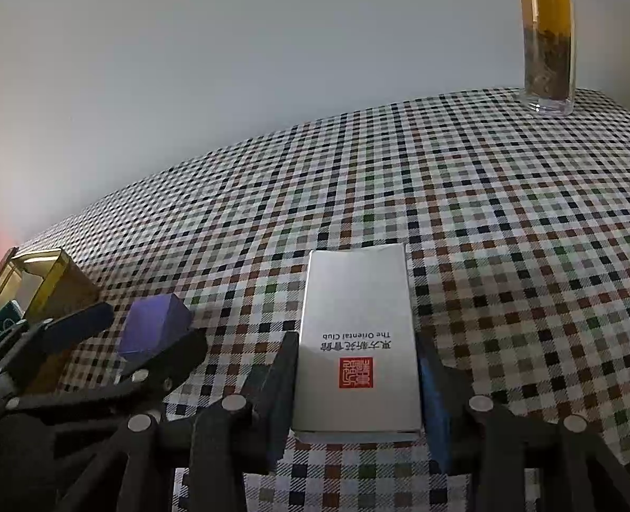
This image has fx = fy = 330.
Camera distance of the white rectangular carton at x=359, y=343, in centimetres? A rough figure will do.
10
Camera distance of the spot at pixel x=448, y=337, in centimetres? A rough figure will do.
12
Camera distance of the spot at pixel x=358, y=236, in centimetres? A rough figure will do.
17
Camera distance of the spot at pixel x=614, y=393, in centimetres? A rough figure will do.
7
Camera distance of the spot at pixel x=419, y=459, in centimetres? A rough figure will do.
9
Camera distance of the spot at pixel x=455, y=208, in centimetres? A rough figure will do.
17
